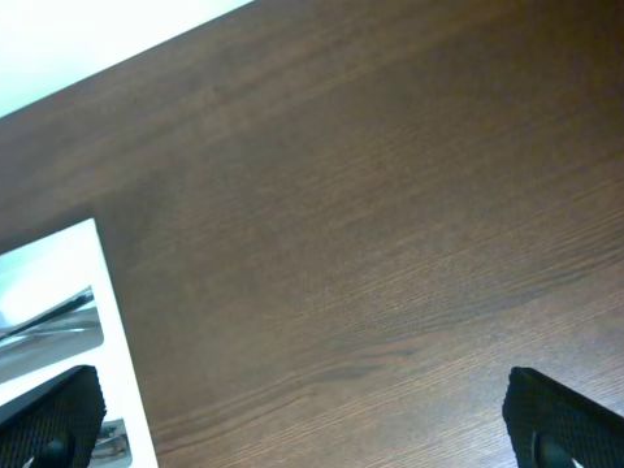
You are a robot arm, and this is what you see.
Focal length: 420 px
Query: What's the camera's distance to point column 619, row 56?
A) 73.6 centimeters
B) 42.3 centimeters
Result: B) 42.3 centimeters
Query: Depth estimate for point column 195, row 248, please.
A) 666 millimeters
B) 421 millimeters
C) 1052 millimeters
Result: B) 421 millimeters
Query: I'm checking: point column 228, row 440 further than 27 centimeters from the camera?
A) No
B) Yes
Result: B) Yes
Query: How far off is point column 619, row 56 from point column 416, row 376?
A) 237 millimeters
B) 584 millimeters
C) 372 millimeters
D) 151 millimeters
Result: C) 372 millimeters
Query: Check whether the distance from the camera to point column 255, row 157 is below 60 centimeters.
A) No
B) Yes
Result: B) Yes
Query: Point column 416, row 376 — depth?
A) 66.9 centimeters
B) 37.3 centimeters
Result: B) 37.3 centimeters
